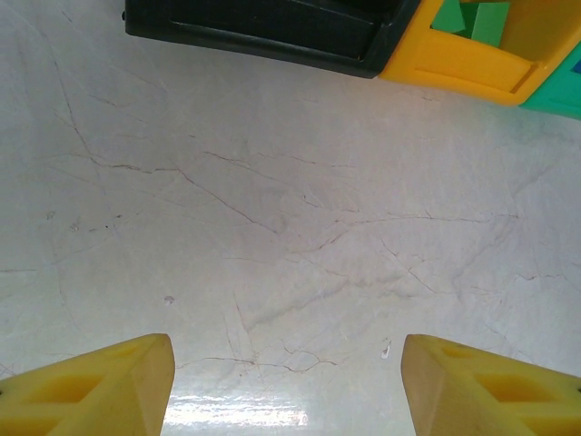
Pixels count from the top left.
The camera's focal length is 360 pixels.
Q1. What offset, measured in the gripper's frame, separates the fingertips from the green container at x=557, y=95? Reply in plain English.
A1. The arm brings its fingertips to the green container at x=557, y=95 by translating the gripper 18.5 centimeters to the right, 4.2 centimeters up and 18.4 centimeters forward.

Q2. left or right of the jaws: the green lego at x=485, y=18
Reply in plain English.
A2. To line up with the green lego at x=485, y=18, the gripper must shift right.

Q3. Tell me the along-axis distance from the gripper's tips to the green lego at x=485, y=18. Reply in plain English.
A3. Counting only the direction the gripper points, the green lego at x=485, y=18 is ahead of the jaw tips by 18.1 centimeters.

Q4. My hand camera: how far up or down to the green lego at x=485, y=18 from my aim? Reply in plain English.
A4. In the eye-in-hand camera, the up/down gap between the gripper's aim and the green lego at x=485, y=18 is 8.8 centimeters up.

